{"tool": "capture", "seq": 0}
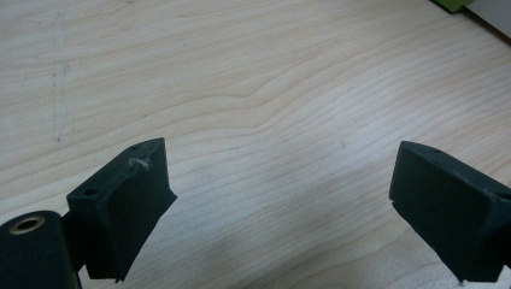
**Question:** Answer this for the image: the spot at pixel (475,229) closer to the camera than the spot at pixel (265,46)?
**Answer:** Yes.

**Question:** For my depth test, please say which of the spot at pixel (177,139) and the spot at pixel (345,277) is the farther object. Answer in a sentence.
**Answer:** The spot at pixel (177,139) sits farther back.

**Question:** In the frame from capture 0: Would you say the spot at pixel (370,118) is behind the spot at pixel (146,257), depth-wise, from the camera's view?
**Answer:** Yes.

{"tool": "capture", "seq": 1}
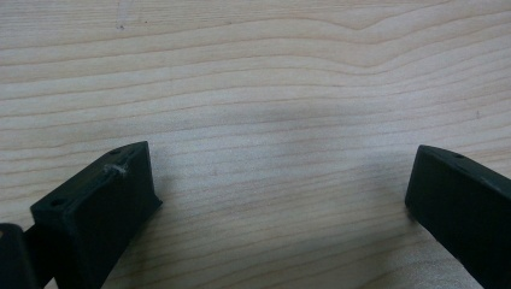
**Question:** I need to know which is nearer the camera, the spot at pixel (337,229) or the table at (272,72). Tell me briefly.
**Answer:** The spot at pixel (337,229), it seems.

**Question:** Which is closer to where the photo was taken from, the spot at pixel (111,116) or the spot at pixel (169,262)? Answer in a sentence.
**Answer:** The spot at pixel (169,262) is closest.

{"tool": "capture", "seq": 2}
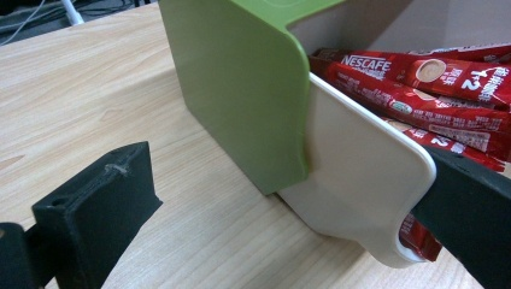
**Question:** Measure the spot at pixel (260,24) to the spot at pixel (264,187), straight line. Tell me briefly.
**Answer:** About 11.2 cm, straight-line.

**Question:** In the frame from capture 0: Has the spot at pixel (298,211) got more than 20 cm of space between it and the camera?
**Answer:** No.

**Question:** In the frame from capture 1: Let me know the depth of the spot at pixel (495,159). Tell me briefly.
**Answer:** 10.2 cm, roughly.

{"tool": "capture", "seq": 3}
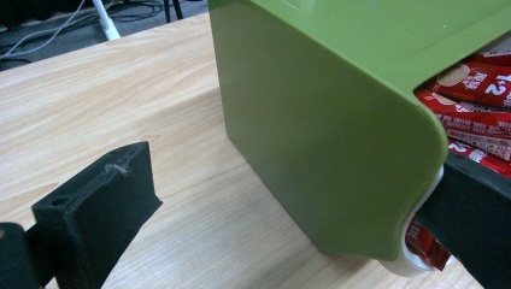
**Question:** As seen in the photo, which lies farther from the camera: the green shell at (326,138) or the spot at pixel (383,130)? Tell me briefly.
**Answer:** the green shell at (326,138)

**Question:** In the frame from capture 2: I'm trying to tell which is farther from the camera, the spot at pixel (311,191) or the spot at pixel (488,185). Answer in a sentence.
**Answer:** It would be the spot at pixel (311,191).

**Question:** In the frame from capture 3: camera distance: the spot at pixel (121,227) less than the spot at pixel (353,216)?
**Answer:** Yes.

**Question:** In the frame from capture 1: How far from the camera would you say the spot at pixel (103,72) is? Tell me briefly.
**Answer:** Roughly 11.7 cm from the viewpoint.

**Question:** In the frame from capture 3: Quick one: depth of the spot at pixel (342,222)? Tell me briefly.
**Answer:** Somewhere near 12.4 cm.

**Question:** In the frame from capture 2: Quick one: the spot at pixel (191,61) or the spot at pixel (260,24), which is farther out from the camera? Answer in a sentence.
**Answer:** That would be the spot at pixel (191,61).

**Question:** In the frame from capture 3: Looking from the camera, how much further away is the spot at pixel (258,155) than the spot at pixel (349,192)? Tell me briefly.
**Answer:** Roughly 7.5 cm.

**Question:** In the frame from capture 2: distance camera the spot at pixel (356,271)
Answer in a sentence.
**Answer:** It's roughly 16.2 cm from the lens.

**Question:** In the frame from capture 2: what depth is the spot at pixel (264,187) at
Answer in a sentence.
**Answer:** Its depth is about 18.2 cm.

